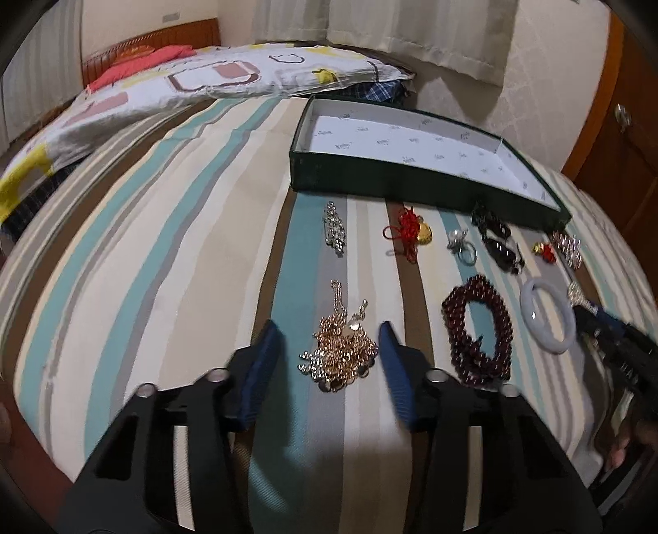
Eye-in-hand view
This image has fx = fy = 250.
Relative to the camera, the point at <136, 137> sits at a depth of 29 centimeters.
Relative to the camera, the point at <175, 148> sits at a depth of 25 centimeters.
Relative to the camera, the point at <539, 194> sits at a depth of 26 centimeters.
